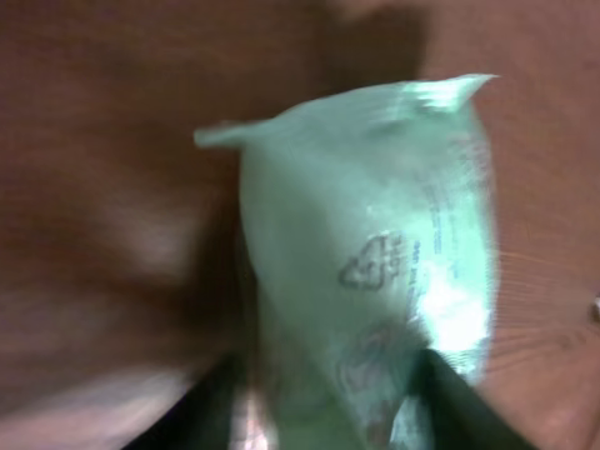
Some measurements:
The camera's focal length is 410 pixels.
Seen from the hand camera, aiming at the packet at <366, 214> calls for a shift up.
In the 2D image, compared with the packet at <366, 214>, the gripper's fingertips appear lower.
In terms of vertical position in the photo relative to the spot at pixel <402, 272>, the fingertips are further down.
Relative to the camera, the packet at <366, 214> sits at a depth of 80 mm.
